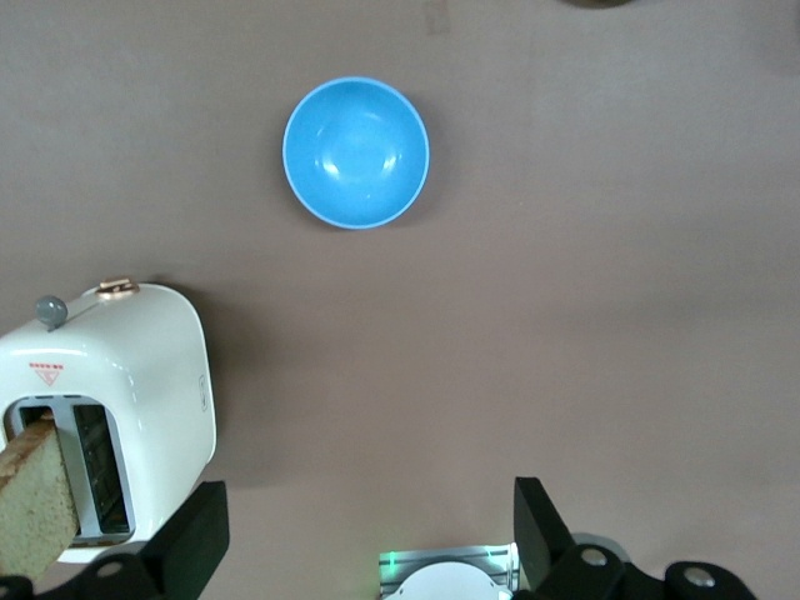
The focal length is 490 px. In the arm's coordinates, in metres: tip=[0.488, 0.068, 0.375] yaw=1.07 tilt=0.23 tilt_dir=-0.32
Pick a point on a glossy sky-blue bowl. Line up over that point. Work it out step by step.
Glossy sky-blue bowl: at (356, 150)
Where the gripper would land: (378, 253)
Offset right in the image ≈ -0.018 m
Offset up in the image ≈ 0.108 m
Image right, in the arm's axes = (cos(yaw), sin(yaw)) = (cos(1.07), sin(1.07)) = (0.480, 0.877)
Image up, in the arm's axes = (-sin(yaw), cos(yaw)) = (-0.877, 0.480)
Move = offset right × image right + offset up × image up = -0.018 × (0.480, 0.877) + 0.108 × (-0.877, 0.480) = (-0.103, 0.036) m
Goal = tip + move = (0.488, 0.068) + (-0.103, 0.036) = (0.385, 0.104) m
Distance to move = √((-0.103)² + 0.036²) = 0.109 m
Lined up to begin with (within 0.02 m)? 0.109 ≥ 0.02, so no
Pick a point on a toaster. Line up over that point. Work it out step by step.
Toaster: at (113, 359)
Where the gripper would land: (378, 253)
Offset right in the image ≈ -0.213 m
Offset up in the image ≈ -0.046 m
Image right, in the arm's axes = (cos(yaw), sin(yaw)) = (cos(1.07), sin(1.07)) = (0.480, 0.877)
Image up, in the arm's axes = (-sin(yaw), cos(yaw)) = (-0.877, 0.480)
Move = offset right × image right + offset up × image up = -0.213 × (0.480, 0.877) + (-0.046) × (-0.877, 0.480) = (-0.062, -0.209) m
Goal = tip + move = (0.488, 0.068) + (-0.062, -0.209) = (0.426, -0.141) m
Distance to move = √((-0.062)² + (-0.209)²) = 0.218 m
Lined up to begin with (within 0.02 m)? 0.218 ≥ 0.02, so no
